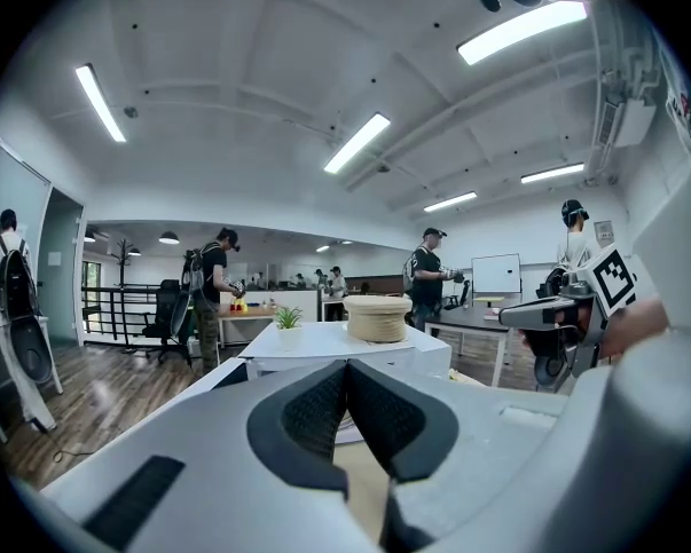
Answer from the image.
1. The point at column 214, row 216 or the point at column 315, row 182: which one is farther away from the camera?
(A) the point at column 315, row 182 (B) the point at column 214, row 216
(A) the point at column 315, row 182
2. depth from camera for the point at column 319, row 308
(A) 10.84 m (B) 6.20 m (C) 2.02 m (D) 3.54 m
(D) 3.54 m
3. From this vantage point, how far off is the point at column 399, row 123?
(A) 4.14 m (B) 2.19 m
(B) 2.19 m
4. From the camera, how far is the point at column 449, row 303?
(A) 2.09 m (B) 4.31 m
(B) 4.31 m
5. Estimate how far from the lens the point at column 218, row 170 is.
(A) 2.43 m (B) 1.32 m
(A) 2.43 m
6. how about the point at column 382, row 190, is it farther than 3 m from the camera
(A) No (B) Yes
(B) Yes
7. Please give distance of the point at column 214, row 216 from the point at column 218, row 170.
(A) 0.30 m (B) 0.93 m (C) 0.52 m (D) 1.65 m
(B) 0.93 m
8. How far are the point at column 319, row 308 and the point at column 449, row 303 from each other?
(A) 5.68 m (B) 3.49 m (C) 2.15 m
(B) 3.49 m
